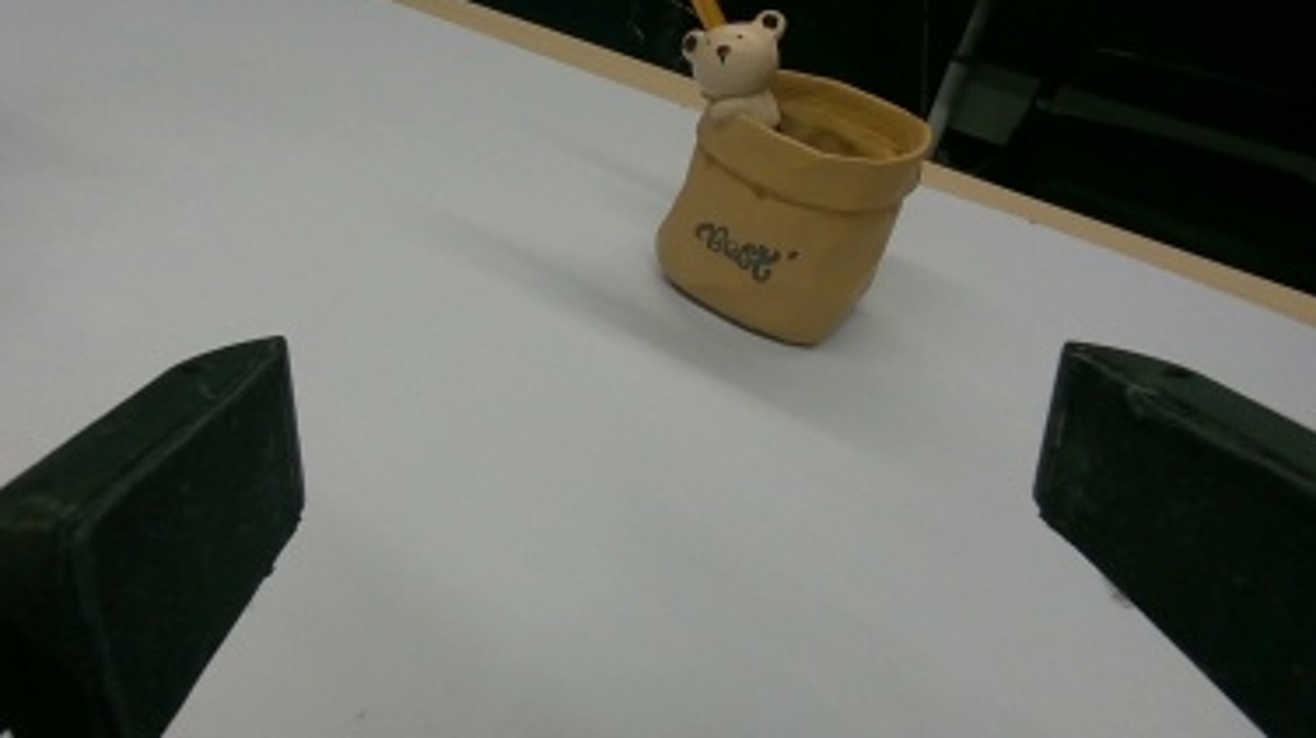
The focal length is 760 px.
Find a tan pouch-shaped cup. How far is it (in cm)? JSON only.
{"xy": [775, 232], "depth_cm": 25.6}
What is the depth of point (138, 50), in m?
0.429
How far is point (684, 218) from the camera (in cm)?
28.2
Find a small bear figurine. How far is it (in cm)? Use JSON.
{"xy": [729, 50], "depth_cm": 24.1}
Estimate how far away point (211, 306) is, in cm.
26.3
